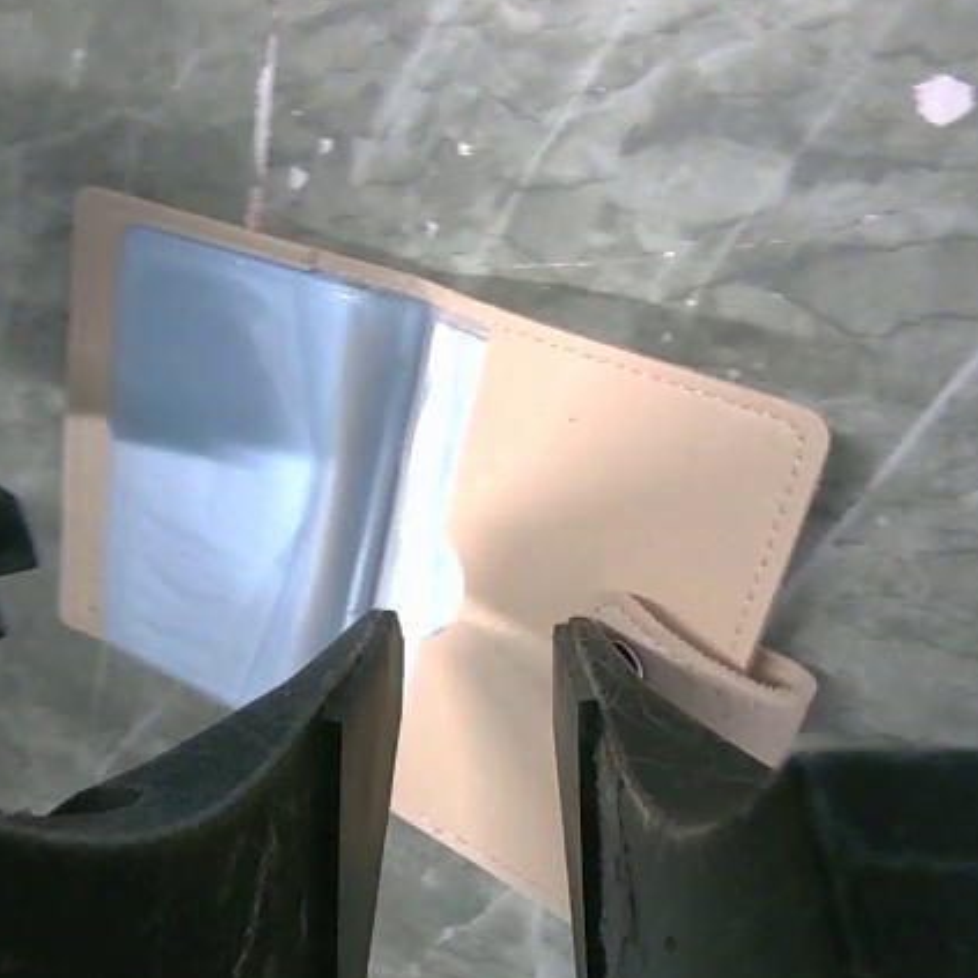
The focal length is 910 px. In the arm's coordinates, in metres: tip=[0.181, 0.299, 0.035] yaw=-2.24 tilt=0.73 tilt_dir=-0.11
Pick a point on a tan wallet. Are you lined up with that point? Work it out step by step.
Tan wallet: at (636, 489)
Where the gripper would land if lowered vertically: (535, 593)
Gap right in the picture ≈ 0.018 m
Gap up in the picture ≈ 0.021 m
Picture right, in the arm's axes = (cos(yaw), sin(yaw)) = (cos(-2.24), sin(-2.24)) = (-0.620, -0.784)
Picture up, in the arm's axes = (-sin(yaw), cos(yaw)) = (0.784, -0.620)
Move = gap right × picture right + gap up × picture up = 0.018 × (-0.620, -0.784) + 0.021 × (0.784, -0.620) = (0.005, -0.027) m
Goal = tip + move = (0.181, 0.299) + (0.005, -0.027) = (0.186, 0.272) m
Distance to move = √(0.005² + (-0.027)²) = 0.027 m
Lined up (within 0.02 m)? 0.027 ≥ 0.02, so no
